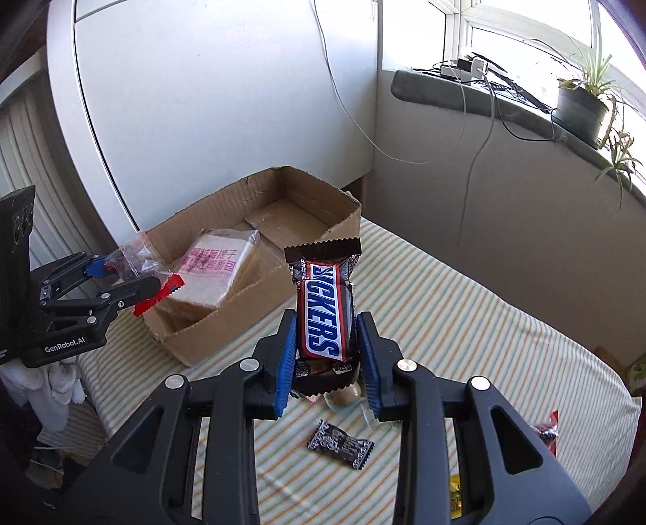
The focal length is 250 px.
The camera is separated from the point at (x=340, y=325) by 107 millimetres.
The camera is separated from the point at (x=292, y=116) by 415 millimetres.
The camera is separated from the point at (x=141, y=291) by 146 millimetres.
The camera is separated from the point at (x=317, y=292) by 117 millimetres.
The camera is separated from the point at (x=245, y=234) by 268 millimetres.
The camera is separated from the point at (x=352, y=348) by 102 millimetres.
